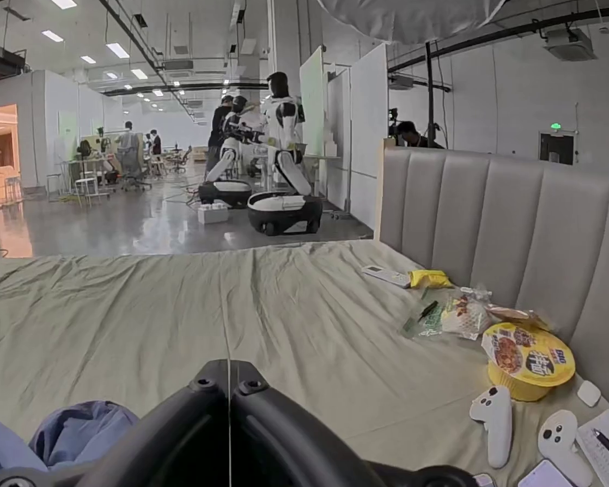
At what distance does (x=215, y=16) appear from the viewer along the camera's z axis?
229.71 inches

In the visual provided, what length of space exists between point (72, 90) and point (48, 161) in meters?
2.004

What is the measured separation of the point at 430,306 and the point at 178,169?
21.291ft

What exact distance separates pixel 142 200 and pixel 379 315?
479.8 centimetres

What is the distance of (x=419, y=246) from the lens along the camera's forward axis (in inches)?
36.19

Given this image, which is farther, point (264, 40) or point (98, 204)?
point (264, 40)

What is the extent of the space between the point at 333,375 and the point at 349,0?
3.922ft

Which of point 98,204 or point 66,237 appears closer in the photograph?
point 66,237

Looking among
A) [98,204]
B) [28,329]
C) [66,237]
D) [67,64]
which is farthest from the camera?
[67,64]

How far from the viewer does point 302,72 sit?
4.118 meters

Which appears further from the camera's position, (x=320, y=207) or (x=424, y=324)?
(x=320, y=207)

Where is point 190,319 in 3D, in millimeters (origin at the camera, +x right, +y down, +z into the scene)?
(-225, 157, 585)

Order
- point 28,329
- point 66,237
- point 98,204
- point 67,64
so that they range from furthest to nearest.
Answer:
1. point 67,64
2. point 98,204
3. point 66,237
4. point 28,329

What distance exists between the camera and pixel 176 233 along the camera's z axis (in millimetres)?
2945

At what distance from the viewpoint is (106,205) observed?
13.617ft

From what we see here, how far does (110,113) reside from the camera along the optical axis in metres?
5.576

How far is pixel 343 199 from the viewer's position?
3714mm

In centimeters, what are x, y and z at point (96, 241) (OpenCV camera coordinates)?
(-208.1, -1.1, 262.0)

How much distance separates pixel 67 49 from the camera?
4771 mm

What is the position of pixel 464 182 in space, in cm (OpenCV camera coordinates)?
(41.3, -14.5, 72.2)

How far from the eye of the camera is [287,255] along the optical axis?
977 millimetres

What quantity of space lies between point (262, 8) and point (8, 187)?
21.975 feet

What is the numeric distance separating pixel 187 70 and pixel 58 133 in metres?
3.381
